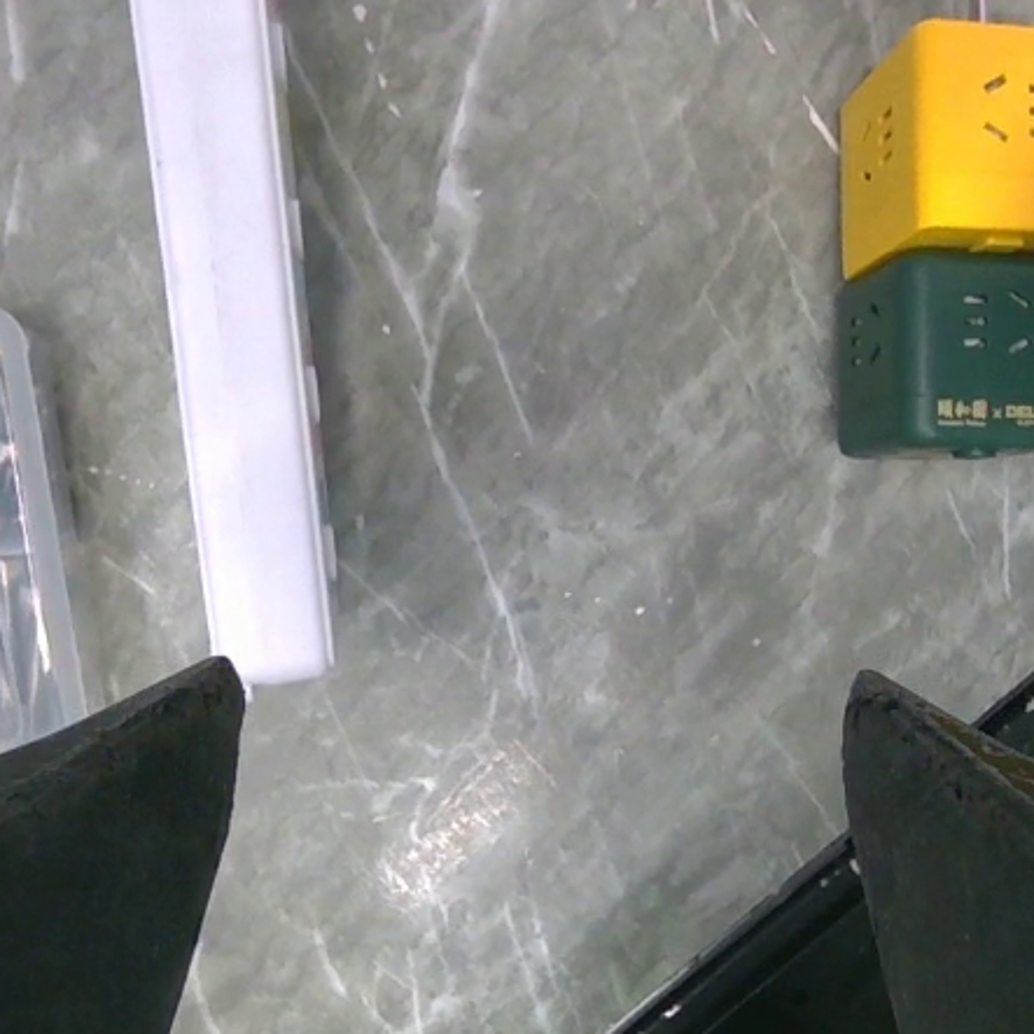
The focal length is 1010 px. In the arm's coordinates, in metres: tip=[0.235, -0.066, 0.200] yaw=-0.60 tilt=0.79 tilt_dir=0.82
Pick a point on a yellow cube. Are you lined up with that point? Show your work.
Yellow cube: at (974, 117)
Where the gripper would land if it went straight down: (478, 553)
Gap right in the image ≈ 0.134 m
Gap up in the image ≈ 0.129 m
Image right, in the arm's axes = (cos(yaw), sin(yaw)) = (cos(-0.60), sin(-0.60)) = (0.825, -0.565)
Image up, in the arm's axes = (-sin(yaw), cos(yaw)) = (0.565, 0.825)
Move = gap right × image right + gap up × image up = 0.134 × (0.825, -0.565) + 0.129 × (0.565, 0.825) = (0.183, 0.031) m
Target = tip + move = (0.235, -0.066) + (0.183, 0.031) = (0.418, -0.035) m
Distance to move = √(0.183² + 0.031²) = 0.186 m
Lined up (within 0.02 m)? 0.186 ≥ 0.02, so no
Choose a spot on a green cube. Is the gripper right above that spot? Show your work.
Green cube: at (953, 379)
Where the gripper would land if it went straight down: (478, 553)
Gap right in the image ≈ 0.135 m
Gap up in the image ≈ 0.057 m
Image right, in the arm's axes = (cos(yaw), sin(yaw)) = (cos(-0.60), sin(-0.60)) = (0.825, -0.565)
Image up, in the arm's axes = (-sin(yaw), cos(yaw)) = (0.565, 0.825)
Move = gap right × image right + gap up × image up = 0.135 × (0.825, -0.565) + 0.057 × (0.565, 0.825) = (0.144, -0.029) m
Target = tip + move = (0.235, -0.066) + (0.144, -0.029) = (0.379, -0.095) m
Distance to move = √(0.144² + (-0.029)²) = 0.147 m
Lined up (within 0.02 m)? 0.147 ≥ 0.02, so no
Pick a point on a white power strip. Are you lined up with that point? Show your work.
White power strip: at (232, 348)
Where the gripper would land if it went straight down: (478, 553)
Gap right in the image ≈ -0.063 m
Gap up in the image ≈ 0.058 m
Image right, in the arm's axes = (cos(yaw), sin(yaw)) = (cos(-0.60), sin(-0.60)) = (0.825, -0.565)
Image up, in the arm's axes = (-sin(yaw), cos(yaw)) = (0.565, 0.825)
Move = gap right × image right + gap up × image up = -0.063 × (0.825, -0.565) + 0.058 × (0.565, 0.825) = (-0.019, 0.083) m
Target = tip + move = (0.235, -0.066) + (-0.019, 0.083) = (0.216, 0.017) m
Distance to move = √((-0.019)² + 0.083²) = 0.085 m
Lined up (within 0.02 m)? 0.085 ≥ 0.02, so no
